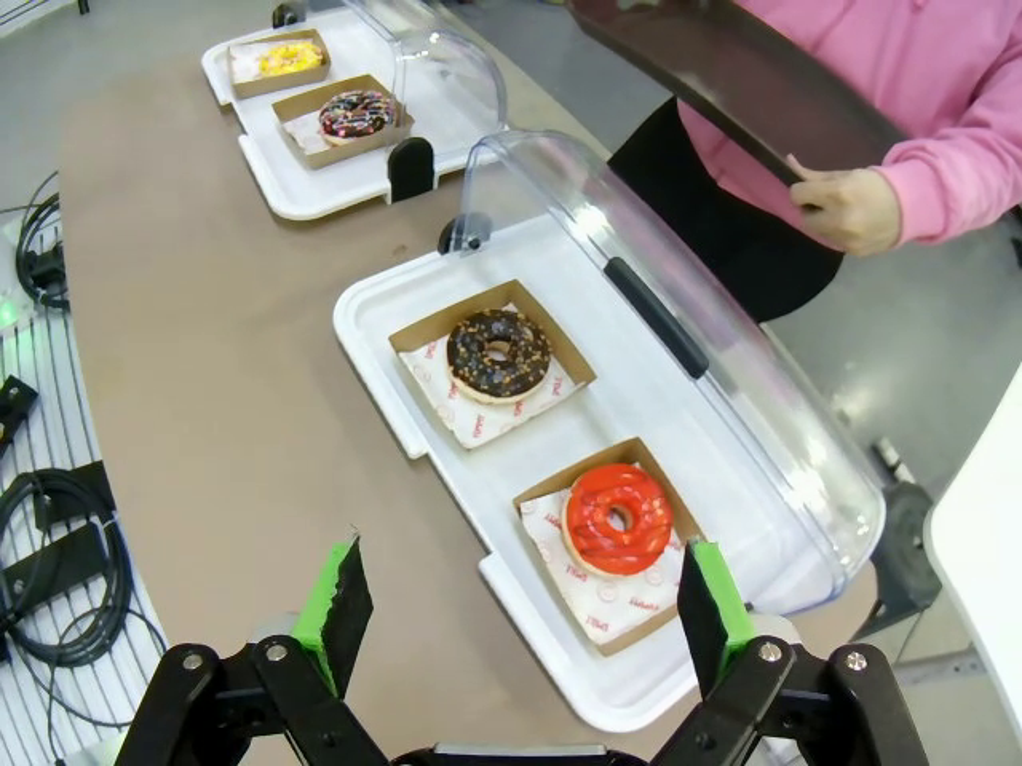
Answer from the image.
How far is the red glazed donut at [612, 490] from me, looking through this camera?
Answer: About 457 mm.
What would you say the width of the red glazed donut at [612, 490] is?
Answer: Just about 90 mm.
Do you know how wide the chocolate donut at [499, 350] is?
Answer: I'd say 90 mm.
